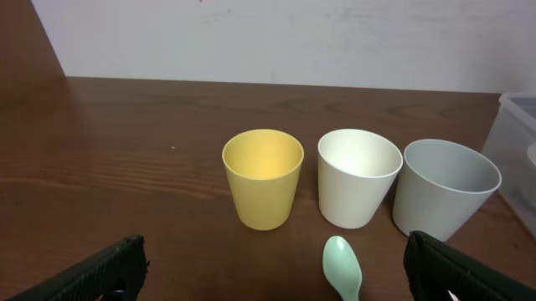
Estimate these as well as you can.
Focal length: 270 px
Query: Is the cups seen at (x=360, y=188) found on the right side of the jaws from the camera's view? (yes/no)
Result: Yes.
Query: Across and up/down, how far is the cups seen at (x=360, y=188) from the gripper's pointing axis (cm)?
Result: Right 7.8 cm, then down 5.9 cm.
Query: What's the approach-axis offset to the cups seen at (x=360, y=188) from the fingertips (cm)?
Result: About 12.5 cm.
